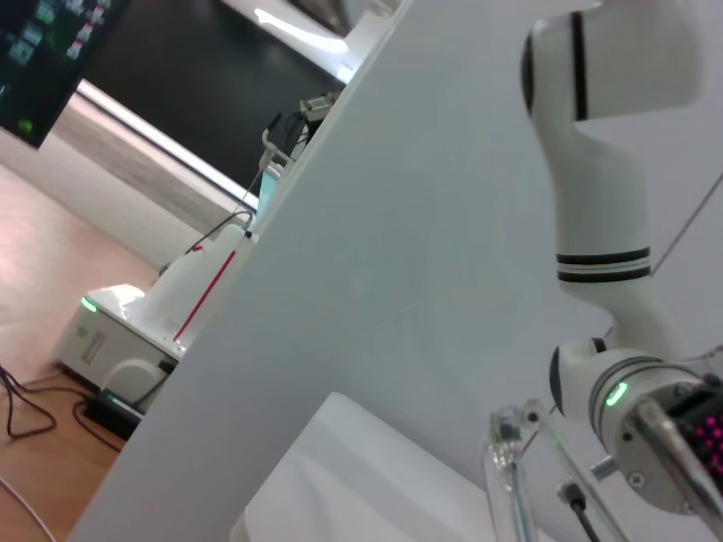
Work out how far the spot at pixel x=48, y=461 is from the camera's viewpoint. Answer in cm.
~140.9 centimeters
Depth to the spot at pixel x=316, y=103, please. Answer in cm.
~235.2 centimeters
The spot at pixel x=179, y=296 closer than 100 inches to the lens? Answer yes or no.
Yes
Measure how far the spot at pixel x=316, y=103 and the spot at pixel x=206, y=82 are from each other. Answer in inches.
~83.2 inches
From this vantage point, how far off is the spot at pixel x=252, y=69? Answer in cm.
~418.9 centimeters
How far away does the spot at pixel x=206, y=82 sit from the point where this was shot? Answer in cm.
~421.1 centimeters
